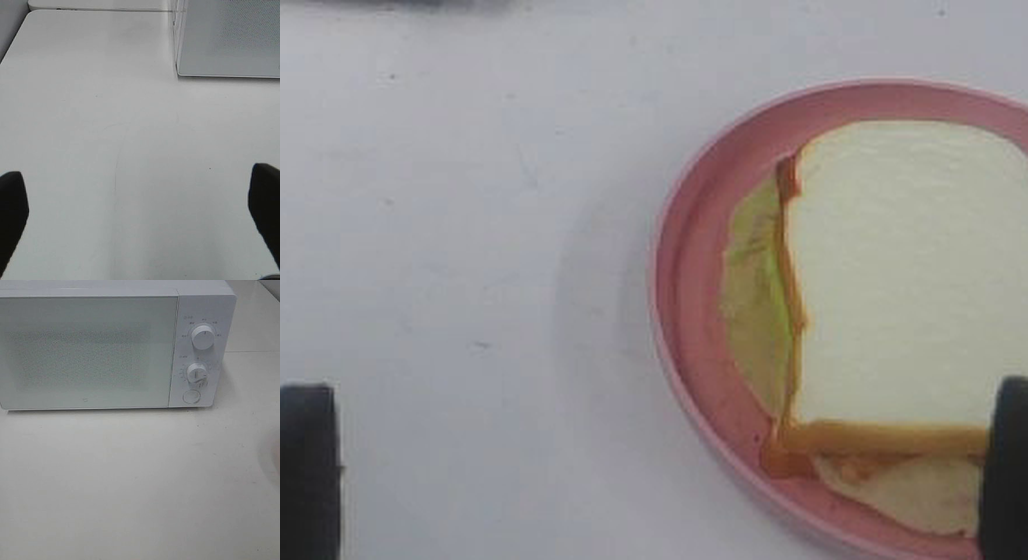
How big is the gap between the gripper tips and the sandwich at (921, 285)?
0.276 meters.
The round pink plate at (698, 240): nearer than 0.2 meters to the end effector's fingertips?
No.
